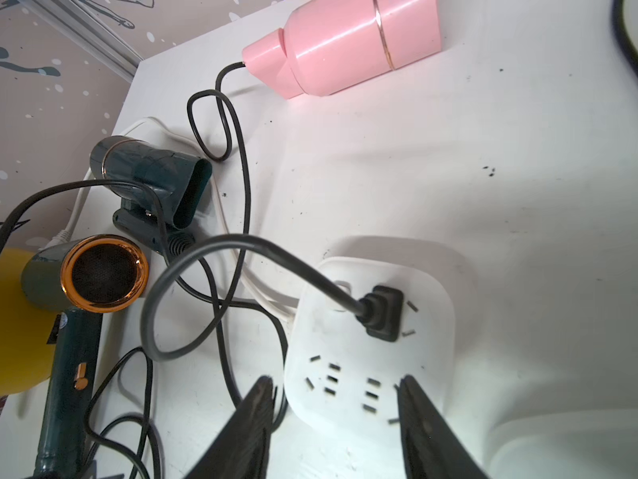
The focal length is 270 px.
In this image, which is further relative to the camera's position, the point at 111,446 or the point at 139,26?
the point at 139,26

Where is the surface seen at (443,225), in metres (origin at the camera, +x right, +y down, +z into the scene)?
(0.086, -0.009, 0.179)

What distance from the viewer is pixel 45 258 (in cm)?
29.7

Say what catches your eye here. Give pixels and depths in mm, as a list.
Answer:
- copper nozzle [104, 274]: 301 mm

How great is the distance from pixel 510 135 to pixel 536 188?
39 mm

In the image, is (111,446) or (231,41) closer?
(111,446)

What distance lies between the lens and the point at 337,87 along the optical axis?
0.778 ft

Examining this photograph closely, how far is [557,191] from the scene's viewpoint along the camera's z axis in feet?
0.500

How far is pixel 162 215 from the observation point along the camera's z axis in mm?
273

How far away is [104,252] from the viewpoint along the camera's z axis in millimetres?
301

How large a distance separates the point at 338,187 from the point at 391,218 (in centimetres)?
5.5

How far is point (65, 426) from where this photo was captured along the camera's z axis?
0.902 feet

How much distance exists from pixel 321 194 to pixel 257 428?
0.588ft

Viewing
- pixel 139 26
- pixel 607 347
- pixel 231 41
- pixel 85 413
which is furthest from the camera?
pixel 139 26

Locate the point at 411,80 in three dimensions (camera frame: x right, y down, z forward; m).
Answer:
(0.079, -0.126, 0.222)

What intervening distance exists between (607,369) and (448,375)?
0.244ft

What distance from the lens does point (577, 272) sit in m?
0.139

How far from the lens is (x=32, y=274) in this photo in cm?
30.0
